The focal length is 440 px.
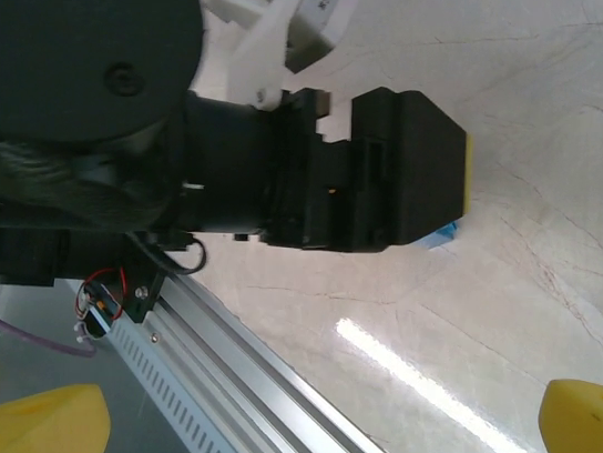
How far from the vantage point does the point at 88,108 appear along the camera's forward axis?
0.268 feet

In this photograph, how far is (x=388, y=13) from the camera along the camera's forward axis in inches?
12.72

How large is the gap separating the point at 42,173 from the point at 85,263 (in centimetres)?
40.8

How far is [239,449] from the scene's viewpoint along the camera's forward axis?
34.9 cm

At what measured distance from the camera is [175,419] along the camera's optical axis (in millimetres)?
404

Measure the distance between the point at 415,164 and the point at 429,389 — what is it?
6.23 inches

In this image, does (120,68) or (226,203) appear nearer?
(120,68)

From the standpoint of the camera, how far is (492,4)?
273 millimetres

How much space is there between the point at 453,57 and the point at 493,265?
13.9 centimetres

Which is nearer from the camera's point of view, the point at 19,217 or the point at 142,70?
the point at 142,70

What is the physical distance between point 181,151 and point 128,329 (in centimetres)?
38.6

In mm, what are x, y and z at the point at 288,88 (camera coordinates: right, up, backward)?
(-11, 118, -378)

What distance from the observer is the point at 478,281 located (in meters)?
0.25

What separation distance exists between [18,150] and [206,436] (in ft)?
1.16

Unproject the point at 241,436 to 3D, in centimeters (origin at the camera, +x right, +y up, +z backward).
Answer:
(-4.9, -17.1, -35.0)

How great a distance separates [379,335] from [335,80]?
0.20 m

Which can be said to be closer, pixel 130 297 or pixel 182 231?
pixel 182 231

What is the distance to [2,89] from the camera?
7.5cm

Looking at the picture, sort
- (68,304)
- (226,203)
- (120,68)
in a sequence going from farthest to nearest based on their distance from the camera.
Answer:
1. (68,304)
2. (226,203)
3. (120,68)

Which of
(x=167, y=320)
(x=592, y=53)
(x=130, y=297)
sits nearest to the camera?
(x=592, y=53)

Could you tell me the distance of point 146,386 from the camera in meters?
0.44

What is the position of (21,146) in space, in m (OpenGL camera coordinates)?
(-0.050, 0.014, -0.080)

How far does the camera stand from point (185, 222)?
0.16 metres
